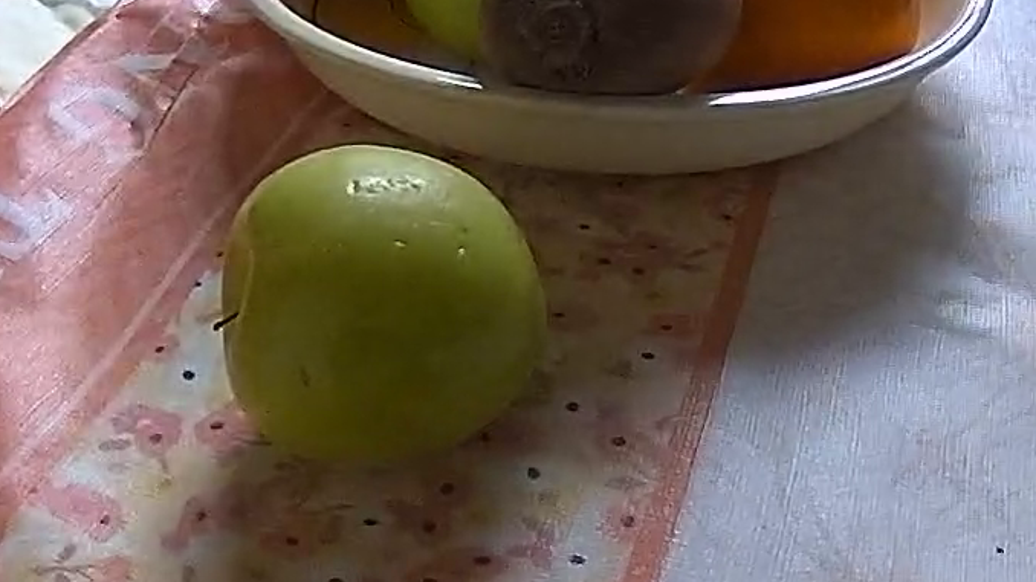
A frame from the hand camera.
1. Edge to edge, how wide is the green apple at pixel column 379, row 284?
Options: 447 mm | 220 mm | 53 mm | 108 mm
53 mm
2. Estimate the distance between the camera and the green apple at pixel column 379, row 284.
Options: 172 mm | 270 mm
172 mm
